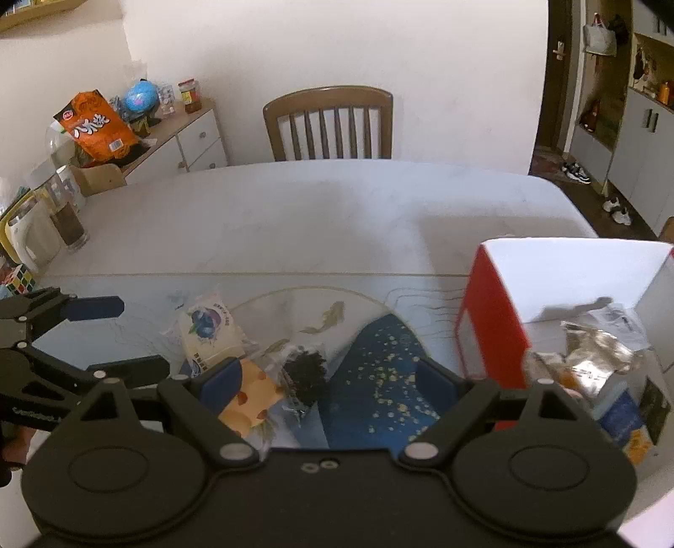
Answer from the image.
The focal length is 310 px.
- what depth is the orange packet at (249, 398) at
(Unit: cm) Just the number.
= 22.0
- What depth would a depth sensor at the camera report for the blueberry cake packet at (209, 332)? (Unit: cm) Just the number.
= 26.0
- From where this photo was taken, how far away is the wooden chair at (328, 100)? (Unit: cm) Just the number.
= 95.6
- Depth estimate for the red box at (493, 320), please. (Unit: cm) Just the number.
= 19.6
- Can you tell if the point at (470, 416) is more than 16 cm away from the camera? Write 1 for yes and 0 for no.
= 0
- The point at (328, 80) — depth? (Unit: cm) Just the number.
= 95.2
